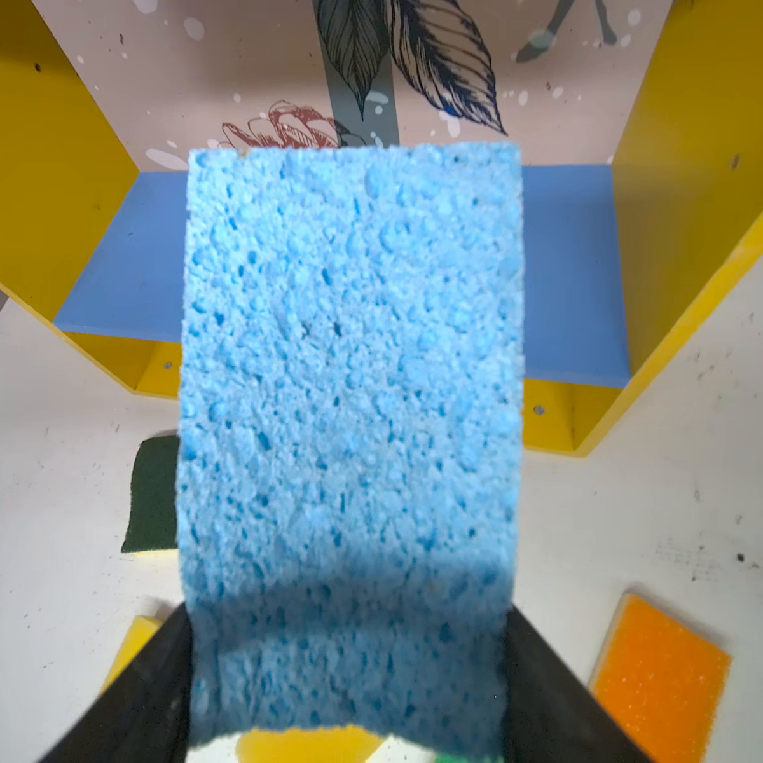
Is the blue sponge seen at (350,393)'s width under 90 millimetres? Answer yes or no.
Answer: Yes
Could you figure out which of the orange sponge seen at (660,671) and the blue sponge seen at (350,393) is farther away? Tell me briefly.
Answer: The orange sponge, by depth.
